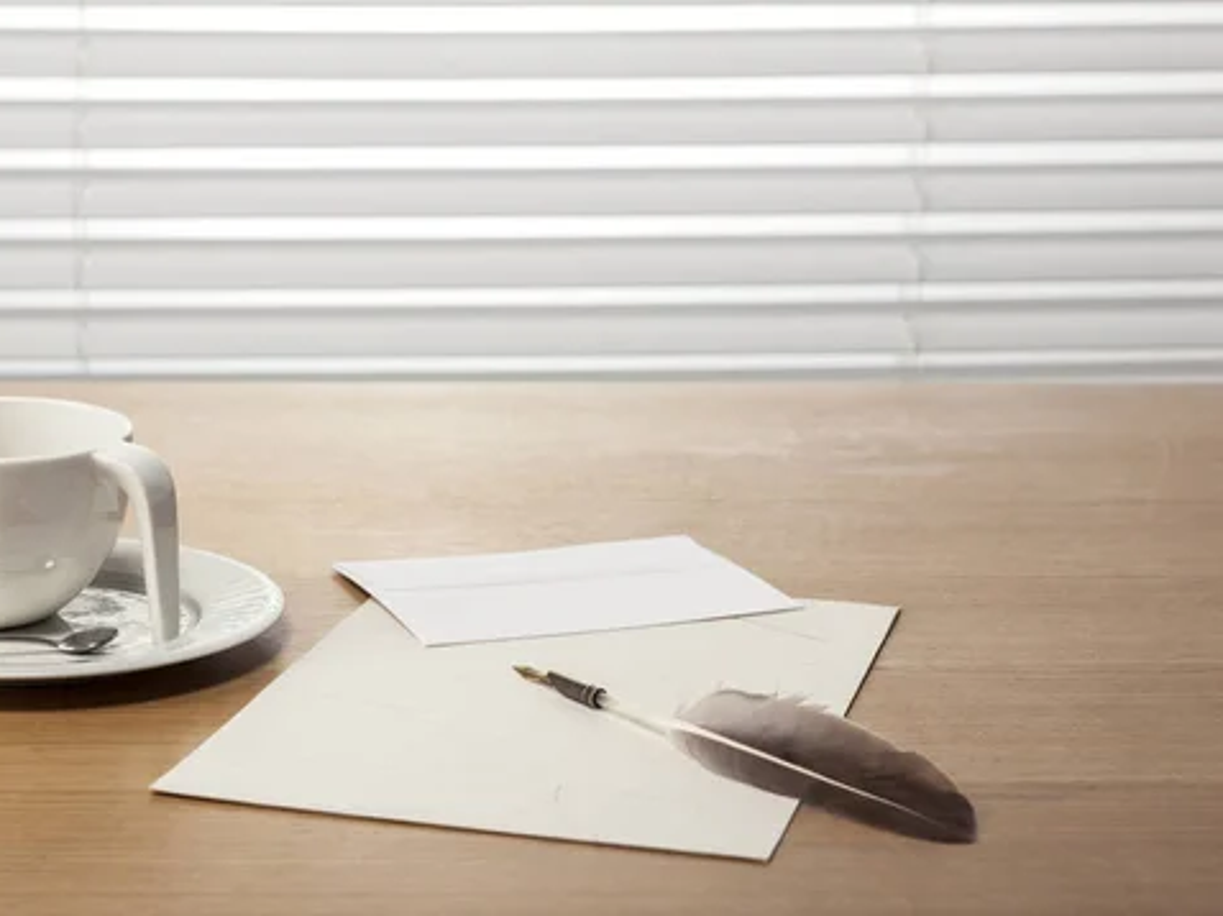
the quill pen/the white saucer closer to camera: the quill pen
the spot at pixel (968, 561)/the white coffee cup closer to camera: the white coffee cup
the spot at pixel (768, 574)/the spot at pixel (840, 750) closer to camera: the spot at pixel (840, 750)
range to the silver spoon: 99.1 centimetres
the spot at pixel (789, 730) distance from lens: 92.3 centimetres
